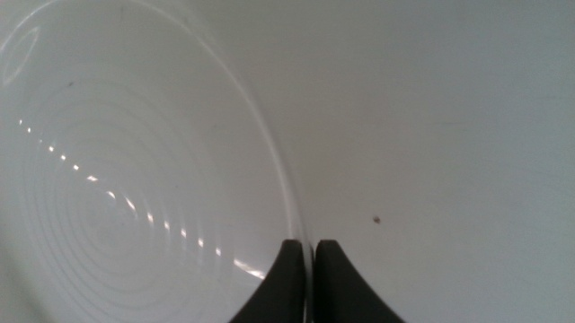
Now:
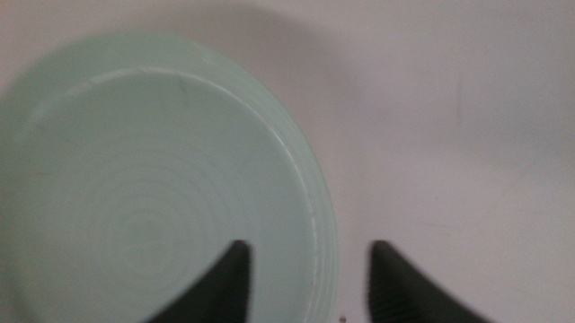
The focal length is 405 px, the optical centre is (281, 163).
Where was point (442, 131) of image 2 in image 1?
[453, 26]
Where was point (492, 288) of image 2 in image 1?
[514, 168]
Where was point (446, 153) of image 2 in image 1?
[459, 48]
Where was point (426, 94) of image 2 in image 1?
out of view
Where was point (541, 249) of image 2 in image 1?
[560, 125]
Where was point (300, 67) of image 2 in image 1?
out of view
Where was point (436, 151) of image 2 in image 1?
[449, 47]
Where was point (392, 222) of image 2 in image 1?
[413, 122]
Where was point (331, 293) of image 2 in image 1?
[364, 194]
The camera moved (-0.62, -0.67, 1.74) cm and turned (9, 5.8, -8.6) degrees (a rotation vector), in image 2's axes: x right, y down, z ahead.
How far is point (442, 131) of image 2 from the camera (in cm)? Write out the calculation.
Same point in image 1: (453, 26)
Lens distortion: small
Corrected for the turn = (453, 26) rotated by (-9, -5.8, 8.6) degrees = (414, 119)
Parallax in x = 414 − 442 = -28 px
Pixels from centre = 414 − 281 = 133 px
Depth = (focal length × move right − pixels from centre × move ahead) / parallax = (405 × (-0.62) − 133 × 1.74) / (-28) = (-251.1 − 231.42) / (-28) = -482.52 / (-28) = 17.2 cm
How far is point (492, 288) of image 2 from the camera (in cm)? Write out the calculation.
Same point in image 1: (514, 168)
Lens distortion: small
Corrected for the turn = (514, 168) rotated by (-9, -5.8, 8.6) degrees = (459, 261)
Parallax in x = 459 − 492 = -33 px
Pixels from centre = 459 − 281 = 178 px
Depth = (focal length × move right − pixels from centre × move ahead) / parallax = (405 × (-0.62) − 178 × 1.74) / (-33) = (-251.1 − 309.72) / (-33) = -560.82 / (-33) = 17.0 cm
